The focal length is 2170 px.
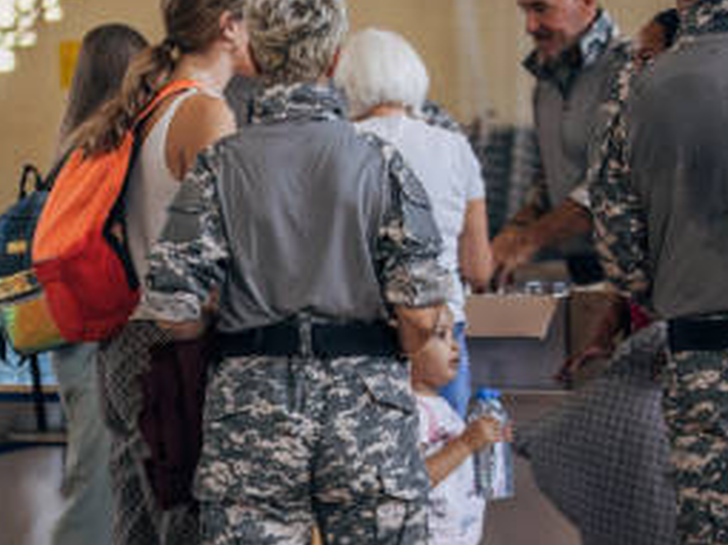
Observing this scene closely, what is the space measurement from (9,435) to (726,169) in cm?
265

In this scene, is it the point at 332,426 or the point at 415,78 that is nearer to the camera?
the point at 332,426

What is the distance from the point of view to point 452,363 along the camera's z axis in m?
3.59

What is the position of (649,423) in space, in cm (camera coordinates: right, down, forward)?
(57, 30, 440)

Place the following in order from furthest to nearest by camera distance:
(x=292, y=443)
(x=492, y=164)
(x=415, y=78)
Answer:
(x=492, y=164)
(x=415, y=78)
(x=292, y=443)

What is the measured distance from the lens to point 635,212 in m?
3.81

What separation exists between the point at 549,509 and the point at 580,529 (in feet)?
1.78

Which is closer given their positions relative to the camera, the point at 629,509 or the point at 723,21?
the point at 723,21

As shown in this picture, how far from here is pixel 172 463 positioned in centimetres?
370

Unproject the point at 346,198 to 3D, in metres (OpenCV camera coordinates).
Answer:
(-0.03, -0.12, 3.47)

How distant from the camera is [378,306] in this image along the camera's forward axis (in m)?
3.50

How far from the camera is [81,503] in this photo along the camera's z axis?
202 inches

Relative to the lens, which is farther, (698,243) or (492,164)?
(492,164)

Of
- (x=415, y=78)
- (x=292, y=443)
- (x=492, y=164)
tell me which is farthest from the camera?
(x=492, y=164)

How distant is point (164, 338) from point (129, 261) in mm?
160

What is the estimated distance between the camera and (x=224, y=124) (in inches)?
150

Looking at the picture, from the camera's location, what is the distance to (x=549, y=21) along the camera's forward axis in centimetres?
540

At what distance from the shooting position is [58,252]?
389 centimetres

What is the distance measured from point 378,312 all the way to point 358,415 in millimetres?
173

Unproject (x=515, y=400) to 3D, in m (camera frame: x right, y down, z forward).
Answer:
(0.35, 0.30, 5.10)

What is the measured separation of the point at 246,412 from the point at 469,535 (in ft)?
3.51

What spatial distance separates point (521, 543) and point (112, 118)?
1686 mm

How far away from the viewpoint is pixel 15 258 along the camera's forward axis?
15.7 feet
